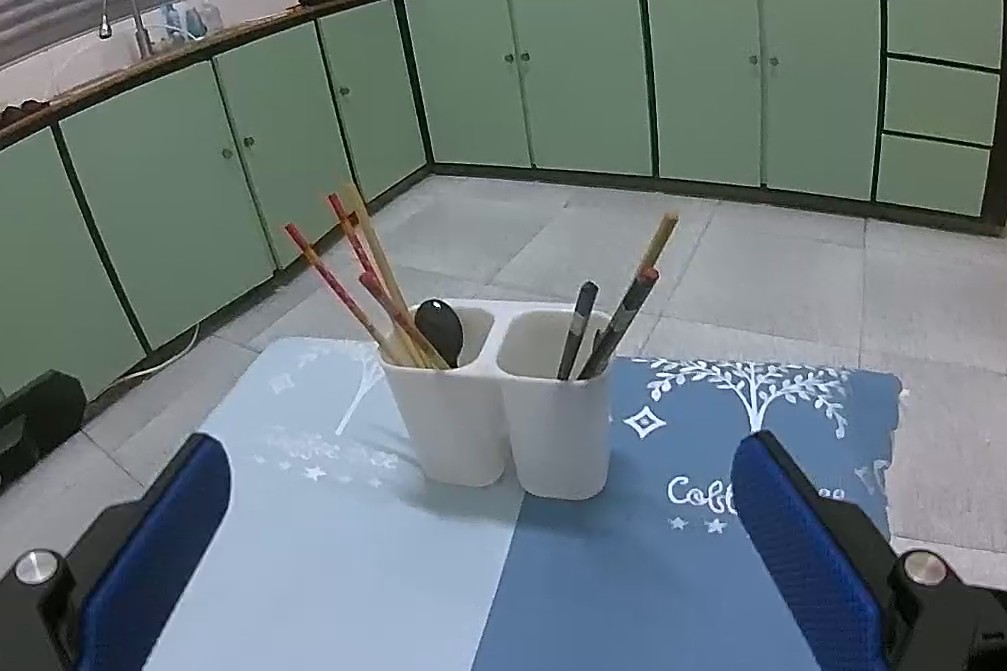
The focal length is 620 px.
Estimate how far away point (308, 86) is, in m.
1.840
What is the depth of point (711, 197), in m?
1.914
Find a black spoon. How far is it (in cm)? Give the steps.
Position in the image: (438, 322)
Opposite edges: (421, 304), (461, 349)
Size in pixels = sqrt((461 - 421)^2 + (349 - 304)^2) = 60 px
Actual size ≈ 4.2 cm
Distance = focal length * actual size / size in pixels = 620 * 4.2 / 60 = 43.4 cm
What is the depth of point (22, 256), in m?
1.163
